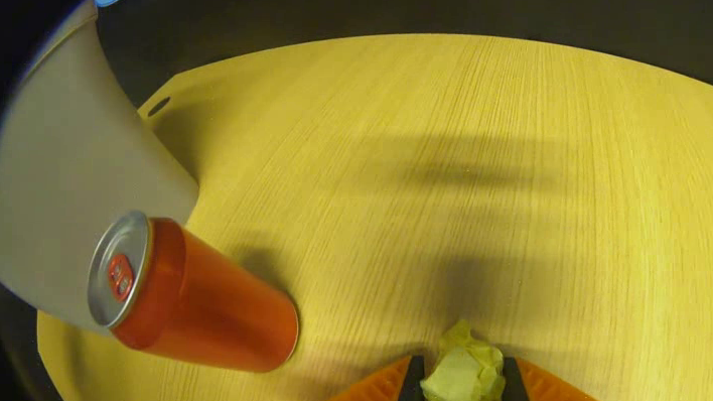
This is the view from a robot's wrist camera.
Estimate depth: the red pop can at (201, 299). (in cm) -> The depth is 10.9 cm.
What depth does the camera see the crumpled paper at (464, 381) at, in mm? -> It's roughly 103 mm from the lens.
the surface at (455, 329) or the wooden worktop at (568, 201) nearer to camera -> The closer one is the surface at (455, 329).
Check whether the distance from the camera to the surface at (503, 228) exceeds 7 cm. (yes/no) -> Yes.
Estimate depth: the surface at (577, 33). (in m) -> That's 0.264 m.
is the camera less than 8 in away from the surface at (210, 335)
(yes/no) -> Yes.
